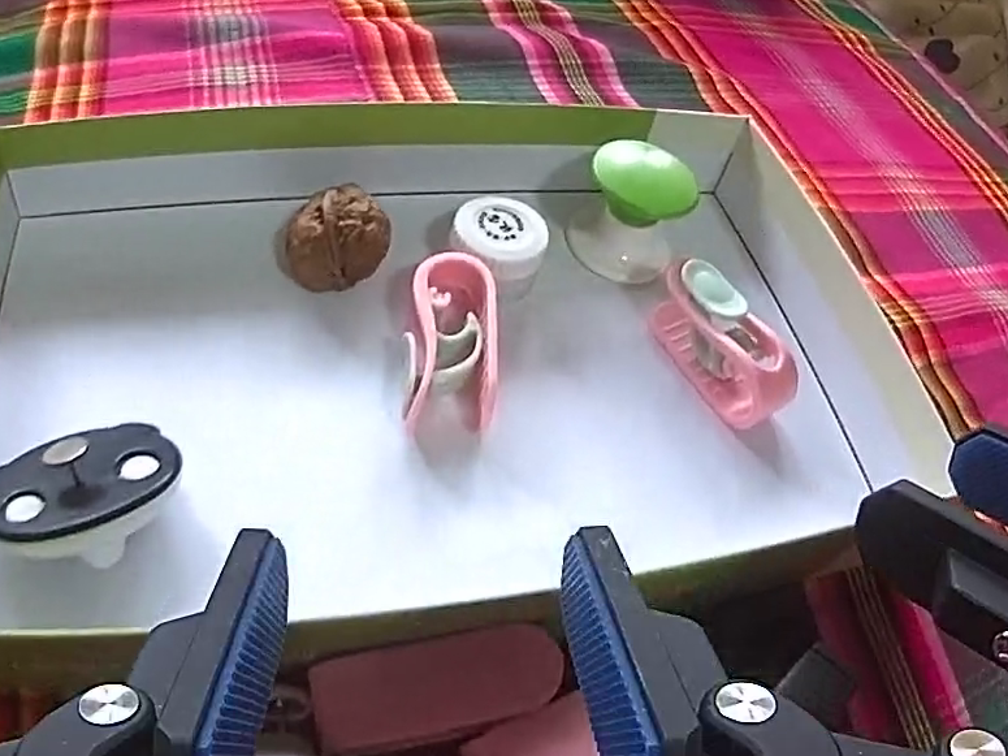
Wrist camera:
If someone looks at this photo as it is, which side, right or left, should they search for the walnut @ 334,237?
Left
If the walnut @ 334,237 got shoved away from the pale lens @ 722,341, would it move to the right from the camera's view?
No
Pulling a string tight with the pale lens @ 722,341 as the anchor and the white cap @ 501,240 as the far end, which way does it stretch in the image, left or right?
Left
